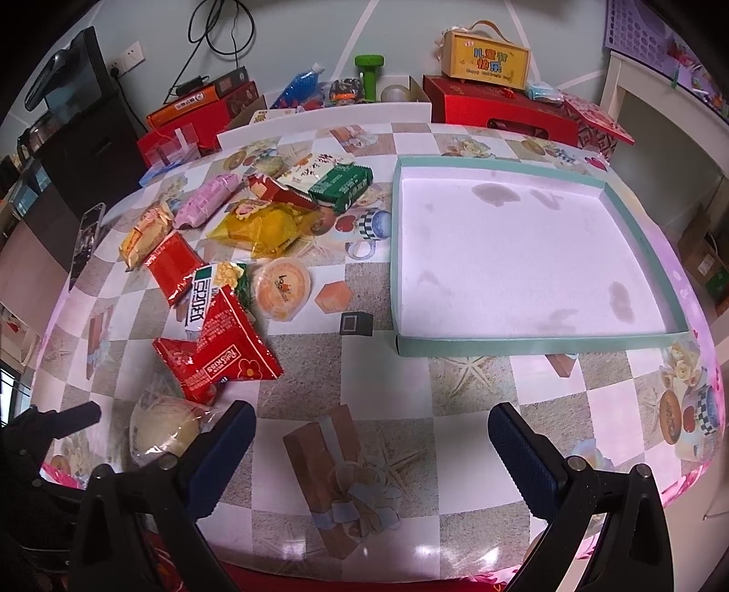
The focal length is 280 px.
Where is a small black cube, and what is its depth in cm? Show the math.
Pixel: (356, 323)
Opposite edges: (340, 323), (373, 324)
Apparent size = sqrt((373 - 340)^2 + (324 - 323)^2) = 33 px
True size: about 2.5 cm
Distance = focal length * true size / apparent size = 280 * 2.5 / 33 = 21.2 cm
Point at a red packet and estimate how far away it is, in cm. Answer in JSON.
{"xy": [218, 350], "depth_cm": 16.5}
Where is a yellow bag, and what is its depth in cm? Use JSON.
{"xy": [264, 227], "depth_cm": 21.6}
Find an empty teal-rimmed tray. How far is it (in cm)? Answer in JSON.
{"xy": [523, 343], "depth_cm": 17.0}
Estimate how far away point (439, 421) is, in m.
0.170
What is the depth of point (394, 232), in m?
0.229
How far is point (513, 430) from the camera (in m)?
0.084
